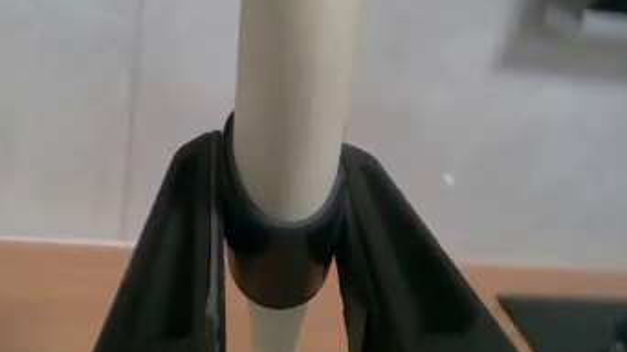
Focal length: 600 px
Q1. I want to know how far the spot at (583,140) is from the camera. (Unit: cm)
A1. Approximately 86.1 centimetres.

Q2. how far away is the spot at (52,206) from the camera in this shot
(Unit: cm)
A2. The depth is 71.8 centimetres.

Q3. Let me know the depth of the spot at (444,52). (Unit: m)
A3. Depth: 0.731 metres.

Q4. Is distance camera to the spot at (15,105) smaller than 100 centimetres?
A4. yes

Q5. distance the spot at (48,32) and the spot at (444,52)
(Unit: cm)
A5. Roughly 45.0 centimetres in a straight line.

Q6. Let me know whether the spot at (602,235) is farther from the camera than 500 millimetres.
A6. yes

